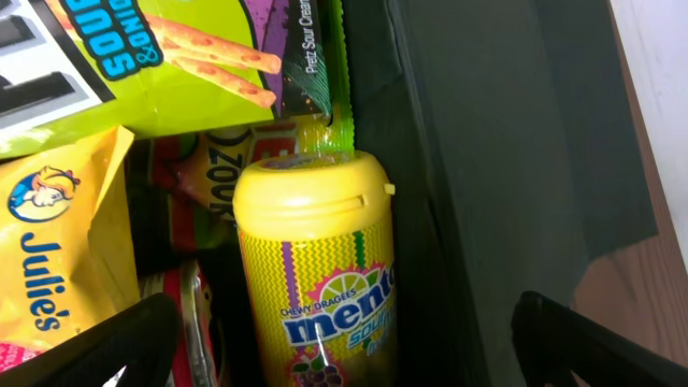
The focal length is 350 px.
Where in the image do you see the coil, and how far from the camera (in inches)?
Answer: no coil in view
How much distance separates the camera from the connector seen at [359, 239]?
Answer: not in the image
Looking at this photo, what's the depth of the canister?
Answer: 4.3 inches
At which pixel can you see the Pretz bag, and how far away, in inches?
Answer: [215, 54], 3.8 inches
